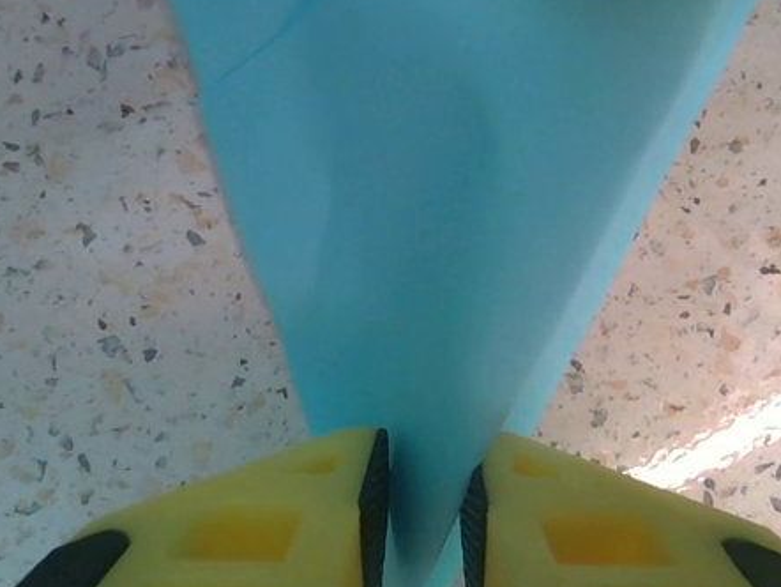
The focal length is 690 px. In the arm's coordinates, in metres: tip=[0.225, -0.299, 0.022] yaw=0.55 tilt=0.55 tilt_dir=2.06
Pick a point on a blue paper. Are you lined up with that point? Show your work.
Blue paper: pixel (453, 99)
Spot straight below the gripper: (423, 448)
Gap right in the image ~ 0.004 m
Gap up in the image ~ 0.051 m
Image right, in the arm's axes = (cos(yaw), sin(yaw)) = (cos(0.55), sin(0.55)) = (0.853, 0.523)
Image up, in the arm's axes = (-sin(yaw), cos(yaw)) = (-0.523, 0.853)
Move = gap right * image right + gap up * image up = 0.004 * (0.853, 0.523) + 0.051 * (-0.523, 0.853) = (-0.023, 0.046) m
Target = tip + move = (0.225, -0.299) + (-0.023, 0.046) = (0.202, -0.253) m
Length of the move = sqrt((-0.023)**2 + 0.046**2) = 0.051 m
Lined up (within 0.02 m)? 0.051 >= 0.02, so no
